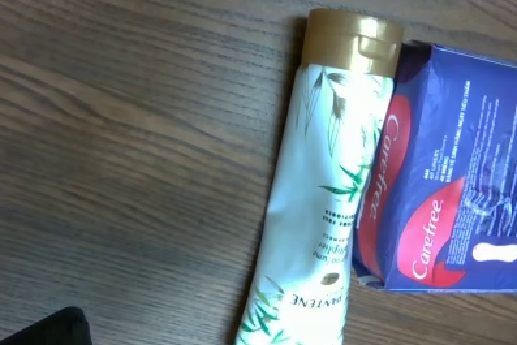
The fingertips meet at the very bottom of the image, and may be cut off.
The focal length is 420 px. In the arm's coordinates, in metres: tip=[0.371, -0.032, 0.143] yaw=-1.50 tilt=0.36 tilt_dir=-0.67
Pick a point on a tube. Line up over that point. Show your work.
Tube: at (291, 333)
Going straight down, the gripper lands at: (237, 193)
Offset right in the picture ≈ 0.025 m
Offset up in the picture ≈ -0.072 m
Picture right, in the arm's axes = (cos(yaw), sin(yaw)) = (cos(-1.50), sin(-1.50)) = (0.071, -0.997)
Picture up, in the arm's axes = (-sin(yaw), cos(yaw)) = (0.997, 0.071)
Move = offset right * picture right + offset up * picture up = 0.025 * (0.071, -0.997) + (-0.072) * (0.997, 0.071) = (-0.070, -0.030) m
Target = tip + move = (0.371, -0.032) + (-0.070, -0.030) = (0.301, -0.062) m
Length of the move = sqrt((-0.070)^2 + (-0.030)^2) = 0.076 m
Lined up before the move (within 0.02 m)? 0.076 >= 0.02, so no
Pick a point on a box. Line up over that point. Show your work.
Box: at (469, 220)
Going straight down, the gripper lands at: (237, 193)
Offset right in the picture ≈ 0.109 m
Offset up in the picture ≈ -0.006 m
Picture right, in the arm's axes = (cos(yaw), sin(yaw)) = (cos(-1.50), sin(-1.50)) = (0.071, -0.997)
Picture up, in the arm's axes = (-sin(yaw), cos(yaw)) = (0.997, 0.071)
Move = offset right * picture right + offset up * picture up = 0.109 * (0.071, -0.997) + (-0.006) * (0.997, 0.071) = (0.002, -0.109) m
Target = tip + move = (0.371, -0.032) + (0.002, -0.109) = (0.373, -0.141) m
Length of the move = sqrt(0.002^2 + (-0.109)^2) = 0.109 m
Lined up before the move (within 0.02 m)? 0.109 >= 0.02, so no
